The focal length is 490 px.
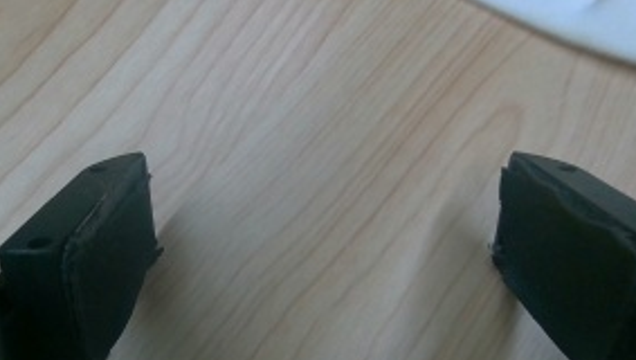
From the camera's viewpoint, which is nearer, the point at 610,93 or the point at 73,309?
the point at 73,309

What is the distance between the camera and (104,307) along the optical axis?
69mm

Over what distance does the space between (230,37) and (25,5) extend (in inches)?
2.19

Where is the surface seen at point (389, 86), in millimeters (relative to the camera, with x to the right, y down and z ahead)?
(17, -23, 122)

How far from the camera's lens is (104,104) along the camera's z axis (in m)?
0.12

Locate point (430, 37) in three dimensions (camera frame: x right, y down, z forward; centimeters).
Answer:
(2.9, -3.7, 12.8)

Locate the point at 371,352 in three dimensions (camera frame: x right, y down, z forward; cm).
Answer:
(1.0, 3.4, 9.6)

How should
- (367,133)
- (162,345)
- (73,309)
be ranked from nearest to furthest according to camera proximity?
(73,309), (162,345), (367,133)

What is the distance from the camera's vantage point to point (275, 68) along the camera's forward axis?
4.80 inches

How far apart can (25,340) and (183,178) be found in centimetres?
5.2

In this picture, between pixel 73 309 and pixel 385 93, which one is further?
pixel 385 93

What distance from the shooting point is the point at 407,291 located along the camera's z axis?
0.332 feet

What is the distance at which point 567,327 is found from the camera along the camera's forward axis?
77 mm

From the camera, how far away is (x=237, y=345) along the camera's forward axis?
0.09 meters

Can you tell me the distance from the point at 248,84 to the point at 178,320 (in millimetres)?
58

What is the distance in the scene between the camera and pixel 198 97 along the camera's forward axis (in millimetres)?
117

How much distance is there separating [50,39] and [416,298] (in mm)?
109

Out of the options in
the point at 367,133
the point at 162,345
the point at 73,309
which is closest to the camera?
the point at 73,309

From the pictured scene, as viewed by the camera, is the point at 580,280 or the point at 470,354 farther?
the point at 470,354

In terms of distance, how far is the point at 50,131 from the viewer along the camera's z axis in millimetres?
111

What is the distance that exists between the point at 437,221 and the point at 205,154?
54mm

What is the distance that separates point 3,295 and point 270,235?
53 millimetres

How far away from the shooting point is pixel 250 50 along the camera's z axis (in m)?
0.12
